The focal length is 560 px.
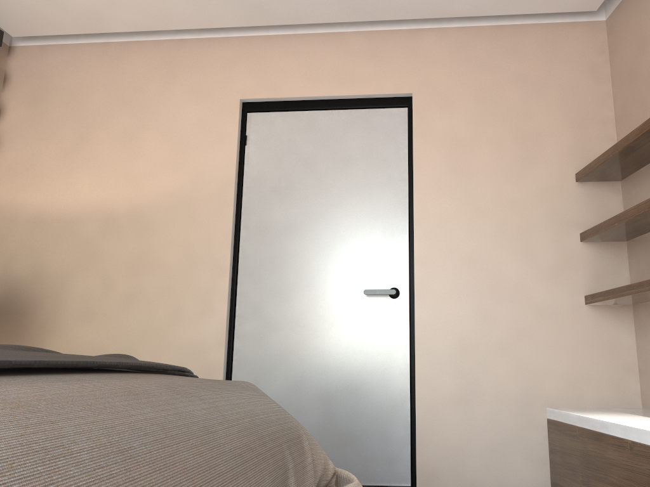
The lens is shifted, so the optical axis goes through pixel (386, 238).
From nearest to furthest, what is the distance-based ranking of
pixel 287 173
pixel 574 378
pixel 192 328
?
1. pixel 574 378
2. pixel 192 328
3. pixel 287 173

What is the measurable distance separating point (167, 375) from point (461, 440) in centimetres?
199

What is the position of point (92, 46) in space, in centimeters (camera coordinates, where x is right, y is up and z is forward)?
(-178, 116, 339)

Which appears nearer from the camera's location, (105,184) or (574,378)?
(574,378)

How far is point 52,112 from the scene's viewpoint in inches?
130

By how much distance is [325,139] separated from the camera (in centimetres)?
320

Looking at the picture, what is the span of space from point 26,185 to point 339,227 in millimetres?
1841

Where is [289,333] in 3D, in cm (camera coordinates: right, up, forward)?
(-52, -51, 298)

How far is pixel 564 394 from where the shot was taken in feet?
9.03

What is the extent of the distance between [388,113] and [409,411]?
164cm

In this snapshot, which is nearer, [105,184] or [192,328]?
[192,328]

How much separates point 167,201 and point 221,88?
73 centimetres

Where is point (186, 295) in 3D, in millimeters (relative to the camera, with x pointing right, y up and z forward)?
(-1079, -309, 3011)

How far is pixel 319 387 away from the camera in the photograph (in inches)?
114

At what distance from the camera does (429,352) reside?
9.34ft

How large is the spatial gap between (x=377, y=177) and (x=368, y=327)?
2.74 feet

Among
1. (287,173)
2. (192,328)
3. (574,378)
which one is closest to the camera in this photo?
(574,378)

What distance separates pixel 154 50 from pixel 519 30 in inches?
85.0

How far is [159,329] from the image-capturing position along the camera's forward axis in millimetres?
2980

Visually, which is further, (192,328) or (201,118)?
(201,118)

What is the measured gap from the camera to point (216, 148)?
318 cm

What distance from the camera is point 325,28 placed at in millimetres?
3292

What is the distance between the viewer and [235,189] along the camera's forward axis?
3.14 meters
